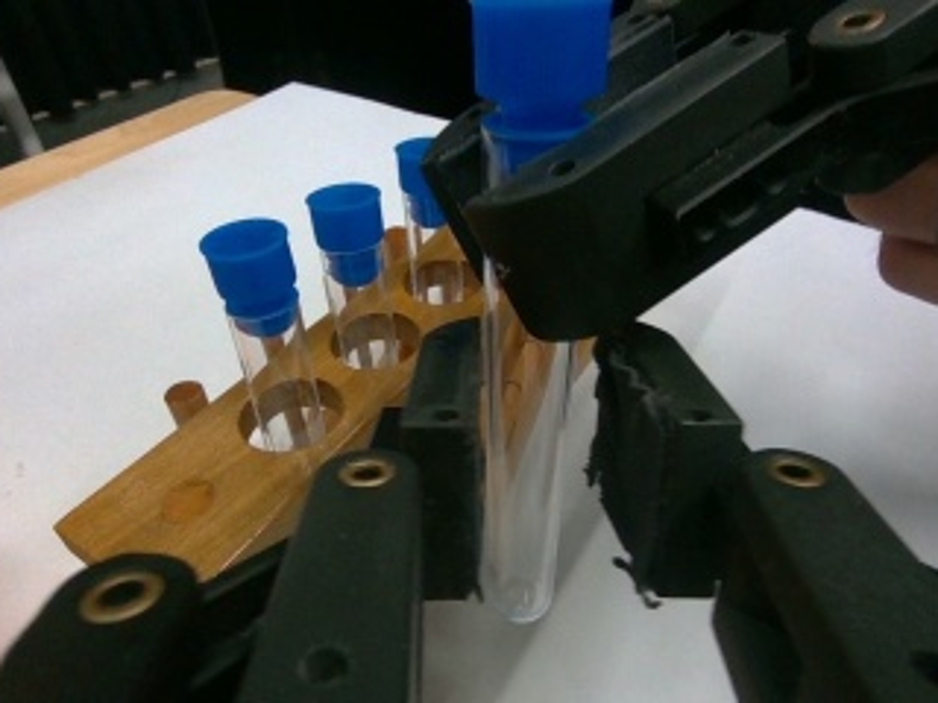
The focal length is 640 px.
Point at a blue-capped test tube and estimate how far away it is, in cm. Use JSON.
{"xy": [244, 247], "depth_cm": 11.8}
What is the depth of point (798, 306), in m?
0.320
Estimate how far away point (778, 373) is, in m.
0.282
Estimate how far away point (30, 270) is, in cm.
32.8
